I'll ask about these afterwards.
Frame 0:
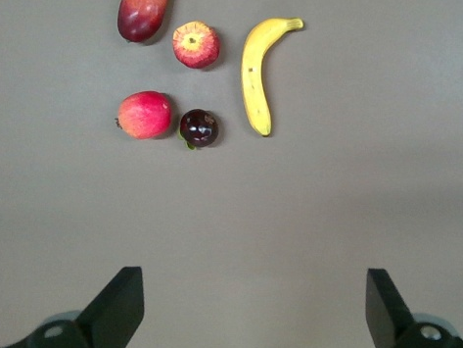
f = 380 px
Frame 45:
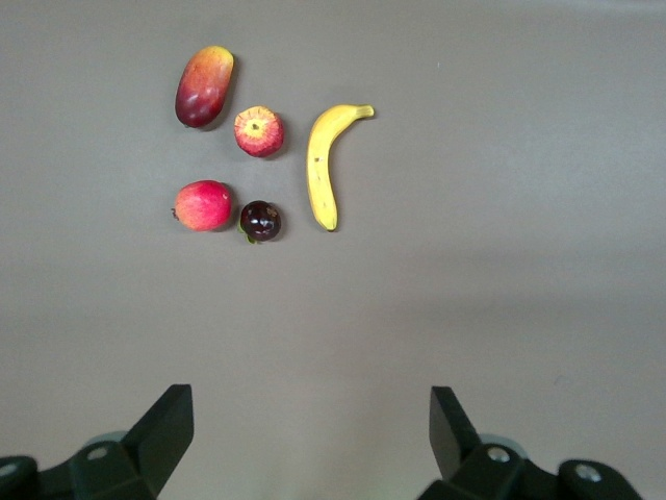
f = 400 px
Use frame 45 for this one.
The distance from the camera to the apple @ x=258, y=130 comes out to 0.556 m.
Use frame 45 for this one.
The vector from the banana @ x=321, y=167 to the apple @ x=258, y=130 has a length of 0.102 m.
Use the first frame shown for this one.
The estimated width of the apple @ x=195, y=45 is 0.069 m.
